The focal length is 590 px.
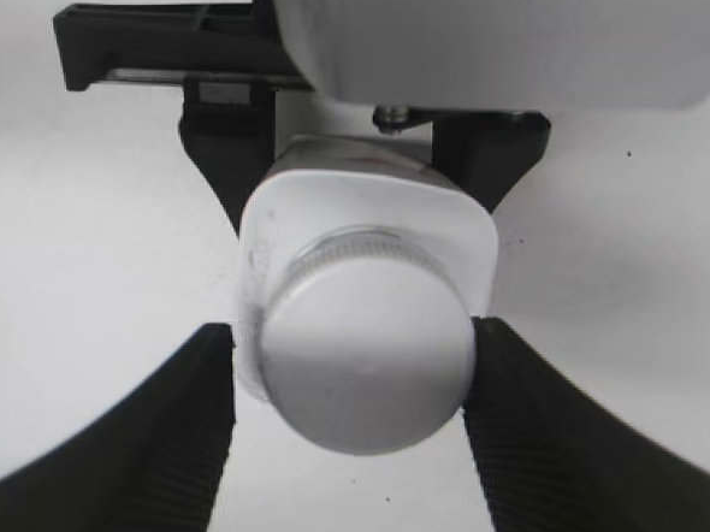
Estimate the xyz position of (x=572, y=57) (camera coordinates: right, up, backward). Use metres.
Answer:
(0.030, 0.029, -0.081)

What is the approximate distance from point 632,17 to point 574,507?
0.063 meters

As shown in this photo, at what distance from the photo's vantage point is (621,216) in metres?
0.221

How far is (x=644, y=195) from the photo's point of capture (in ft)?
0.720

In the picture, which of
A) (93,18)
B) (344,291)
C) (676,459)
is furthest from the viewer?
(93,18)

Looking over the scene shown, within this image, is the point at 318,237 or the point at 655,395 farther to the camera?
the point at 655,395

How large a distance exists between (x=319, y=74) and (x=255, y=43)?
68 mm

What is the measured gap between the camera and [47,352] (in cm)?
23.7

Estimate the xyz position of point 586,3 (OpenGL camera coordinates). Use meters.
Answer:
(0.030, 0.034, -0.076)

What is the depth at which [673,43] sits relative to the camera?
0.082m

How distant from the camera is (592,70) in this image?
0.274 feet

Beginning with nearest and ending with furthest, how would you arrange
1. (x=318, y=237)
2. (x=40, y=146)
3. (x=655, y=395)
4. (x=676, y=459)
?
(x=676, y=459)
(x=318, y=237)
(x=40, y=146)
(x=655, y=395)

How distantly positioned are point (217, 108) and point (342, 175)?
0.180ft

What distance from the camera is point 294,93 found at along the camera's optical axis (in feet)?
0.685

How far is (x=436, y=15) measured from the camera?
0.247 ft

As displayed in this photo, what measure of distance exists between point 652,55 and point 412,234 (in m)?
0.053

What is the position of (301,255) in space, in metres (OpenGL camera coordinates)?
(-0.011, 0.002, -0.116)

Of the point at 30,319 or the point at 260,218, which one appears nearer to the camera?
the point at 260,218

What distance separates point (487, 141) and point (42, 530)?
13.2 cm

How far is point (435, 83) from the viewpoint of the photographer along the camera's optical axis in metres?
0.083

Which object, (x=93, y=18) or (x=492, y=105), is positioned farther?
(x=93, y=18)

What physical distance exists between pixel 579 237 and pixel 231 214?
0.433 feet

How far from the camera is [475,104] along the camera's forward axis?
0.282 feet
